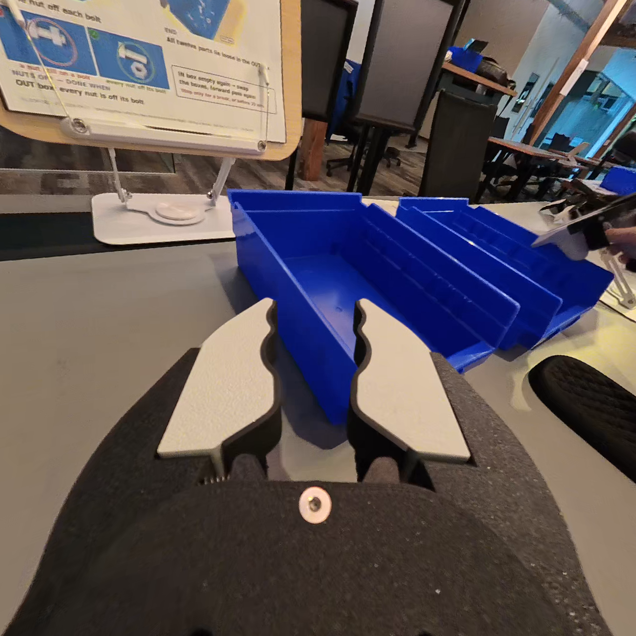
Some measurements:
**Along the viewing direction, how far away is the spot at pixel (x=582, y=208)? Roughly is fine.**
1.16 meters

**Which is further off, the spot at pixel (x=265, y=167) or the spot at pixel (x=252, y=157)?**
the spot at pixel (x=265, y=167)

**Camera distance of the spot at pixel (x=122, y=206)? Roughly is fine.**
0.43 meters

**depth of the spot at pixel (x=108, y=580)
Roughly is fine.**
0.04 meters

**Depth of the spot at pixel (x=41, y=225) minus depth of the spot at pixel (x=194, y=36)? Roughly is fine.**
0.06 meters

